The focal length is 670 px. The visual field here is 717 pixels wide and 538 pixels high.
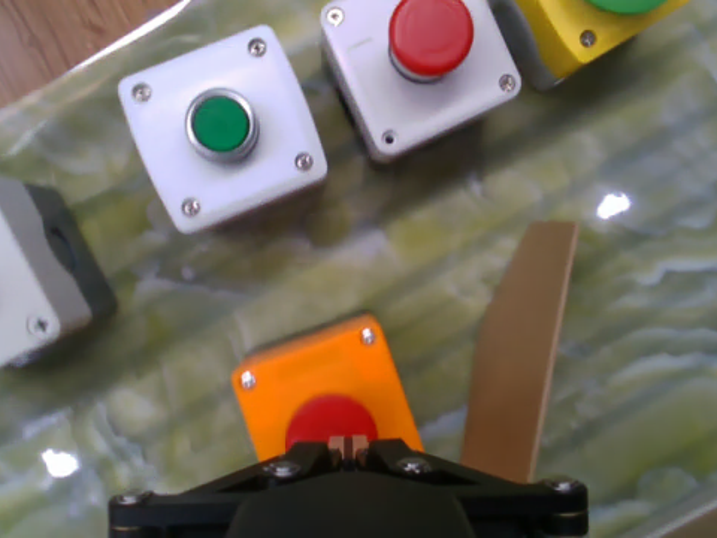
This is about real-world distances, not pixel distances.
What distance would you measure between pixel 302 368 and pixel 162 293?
0.341 ft

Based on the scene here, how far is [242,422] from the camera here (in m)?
0.37

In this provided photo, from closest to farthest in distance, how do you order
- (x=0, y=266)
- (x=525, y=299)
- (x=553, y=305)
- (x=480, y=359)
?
(x=0, y=266)
(x=553, y=305)
(x=525, y=299)
(x=480, y=359)

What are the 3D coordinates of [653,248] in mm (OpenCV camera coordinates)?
(164, -11, 375)

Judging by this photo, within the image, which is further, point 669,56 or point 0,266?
point 669,56

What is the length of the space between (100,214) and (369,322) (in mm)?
160

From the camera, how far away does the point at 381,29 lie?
0.29 metres

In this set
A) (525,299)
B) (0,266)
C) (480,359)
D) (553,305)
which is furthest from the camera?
(480,359)

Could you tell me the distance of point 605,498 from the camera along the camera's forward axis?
37.9cm

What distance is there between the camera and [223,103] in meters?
0.28

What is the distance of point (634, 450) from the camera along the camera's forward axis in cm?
37.9

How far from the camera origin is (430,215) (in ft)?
1.21

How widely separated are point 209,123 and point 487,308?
7.19 inches

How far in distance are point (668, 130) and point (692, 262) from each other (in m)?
0.07

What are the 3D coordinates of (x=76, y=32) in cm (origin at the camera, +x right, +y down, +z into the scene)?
(-49.6, -41.7, 119.4)

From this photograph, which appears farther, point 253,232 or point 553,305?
point 253,232

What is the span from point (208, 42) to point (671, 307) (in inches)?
11.48

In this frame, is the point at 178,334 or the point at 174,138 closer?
the point at 174,138

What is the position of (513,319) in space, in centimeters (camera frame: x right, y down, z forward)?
(7.7, 2.5, 33.5)

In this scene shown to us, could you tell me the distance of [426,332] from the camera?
371mm

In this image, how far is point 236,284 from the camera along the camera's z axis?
36.5cm

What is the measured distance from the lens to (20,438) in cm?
36.3

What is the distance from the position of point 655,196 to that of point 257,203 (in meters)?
0.22
